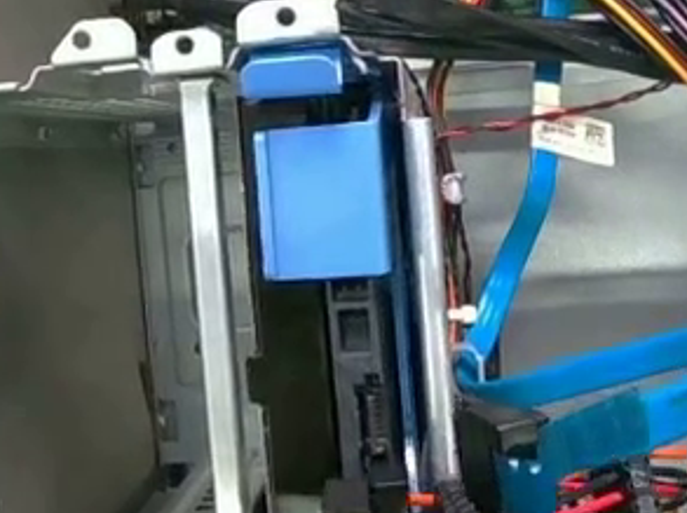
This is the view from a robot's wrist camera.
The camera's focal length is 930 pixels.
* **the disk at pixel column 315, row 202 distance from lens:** 0.16 meters
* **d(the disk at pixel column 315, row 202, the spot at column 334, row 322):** 0.02 meters
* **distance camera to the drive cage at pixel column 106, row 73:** 0.17 meters
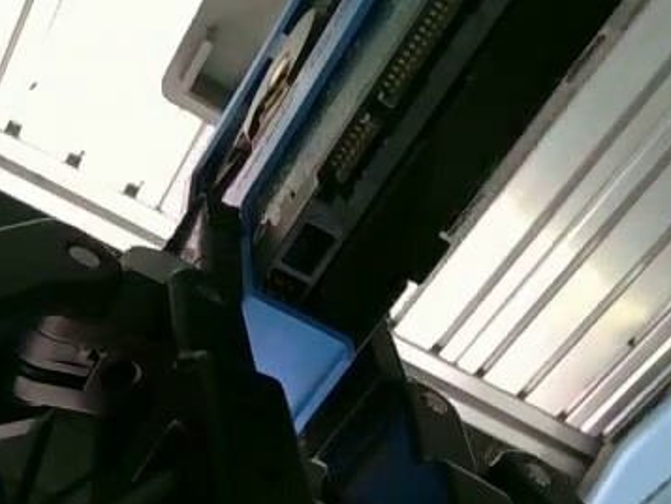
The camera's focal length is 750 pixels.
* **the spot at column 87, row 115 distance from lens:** 0.44 meters
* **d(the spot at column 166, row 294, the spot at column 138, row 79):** 0.36 meters
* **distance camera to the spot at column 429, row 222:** 0.12 meters
